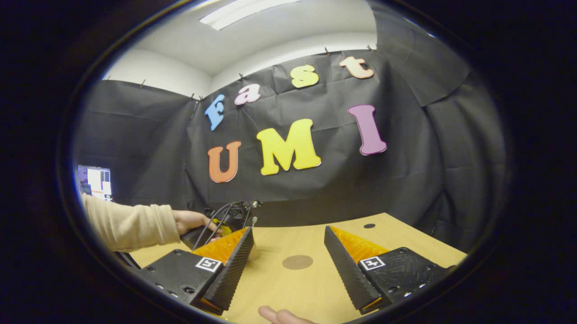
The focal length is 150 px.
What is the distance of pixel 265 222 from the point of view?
29.45 inches

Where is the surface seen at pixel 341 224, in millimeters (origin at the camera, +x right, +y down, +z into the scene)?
(246, 321, 606)

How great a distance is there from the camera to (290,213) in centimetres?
72.0

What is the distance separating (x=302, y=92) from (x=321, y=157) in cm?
52.5

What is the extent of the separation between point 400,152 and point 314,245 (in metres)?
0.622

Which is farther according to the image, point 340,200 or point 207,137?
point 207,137

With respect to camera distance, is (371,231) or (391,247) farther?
(371,231)

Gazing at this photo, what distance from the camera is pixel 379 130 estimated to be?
0.601 m

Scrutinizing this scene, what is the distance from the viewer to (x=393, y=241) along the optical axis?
31.7cm

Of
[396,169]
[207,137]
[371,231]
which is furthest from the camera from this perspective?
[207,137]

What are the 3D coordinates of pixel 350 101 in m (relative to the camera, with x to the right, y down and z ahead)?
(0.347, -0.418, 0.693)

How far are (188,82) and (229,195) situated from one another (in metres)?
2.138

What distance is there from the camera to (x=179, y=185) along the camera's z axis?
0.971 meters

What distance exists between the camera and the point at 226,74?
5.585 feet

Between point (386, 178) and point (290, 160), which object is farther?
point (290, 160)

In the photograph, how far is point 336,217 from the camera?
0.658 m

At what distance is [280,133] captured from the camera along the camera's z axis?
2.705 feet

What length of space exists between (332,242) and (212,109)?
144.0 cm

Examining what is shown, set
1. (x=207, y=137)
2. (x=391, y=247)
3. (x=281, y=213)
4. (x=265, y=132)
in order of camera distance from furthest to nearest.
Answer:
(x=207, y=137) → (x=265, y=132) → (x=281, y=213) → (x=391, y=247)

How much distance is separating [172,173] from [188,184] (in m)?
0.196

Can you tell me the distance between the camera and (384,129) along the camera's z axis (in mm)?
592

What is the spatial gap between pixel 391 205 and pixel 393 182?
138mm

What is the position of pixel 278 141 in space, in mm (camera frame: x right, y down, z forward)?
(-61, -156, 814)
